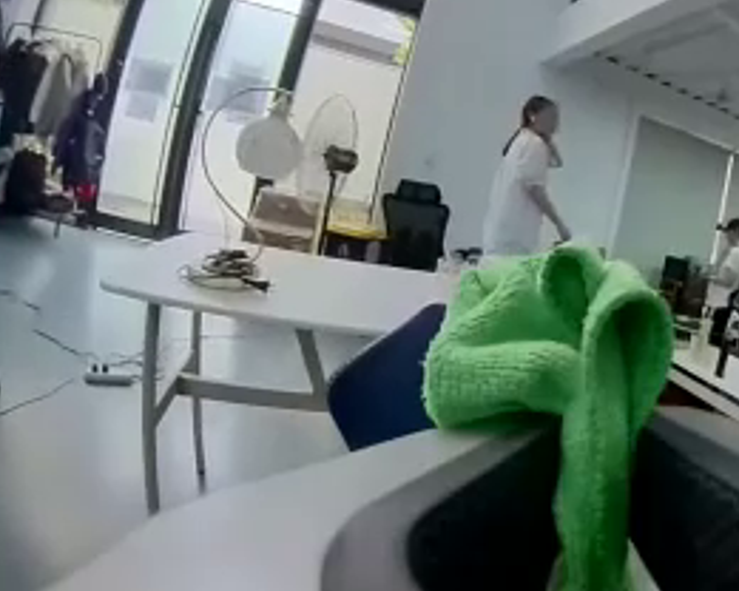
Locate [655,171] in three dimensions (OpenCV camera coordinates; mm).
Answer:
(2961, -1284, 3753)

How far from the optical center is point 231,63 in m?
3.619

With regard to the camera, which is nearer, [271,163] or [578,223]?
[271,163]

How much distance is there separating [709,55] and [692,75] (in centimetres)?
56.7

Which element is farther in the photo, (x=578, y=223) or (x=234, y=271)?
(x=578, y=223)

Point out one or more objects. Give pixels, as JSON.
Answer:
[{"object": "green cloth", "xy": [575, 385]}]

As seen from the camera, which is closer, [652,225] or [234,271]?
[234,271]

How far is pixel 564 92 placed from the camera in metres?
3.438

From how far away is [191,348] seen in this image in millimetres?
1375

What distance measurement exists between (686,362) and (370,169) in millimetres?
3048

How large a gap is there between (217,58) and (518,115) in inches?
106.11

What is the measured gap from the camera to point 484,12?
3275 millimetres

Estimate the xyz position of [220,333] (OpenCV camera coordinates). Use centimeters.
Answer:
(-82.5, 21.8, 261.6)

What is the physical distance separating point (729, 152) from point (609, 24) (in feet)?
9.970

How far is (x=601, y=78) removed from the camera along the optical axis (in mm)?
3378

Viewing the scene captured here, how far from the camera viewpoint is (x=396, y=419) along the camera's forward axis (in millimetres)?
760

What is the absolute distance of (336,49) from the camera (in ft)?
11.858

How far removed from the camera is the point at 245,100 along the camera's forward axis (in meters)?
3.706
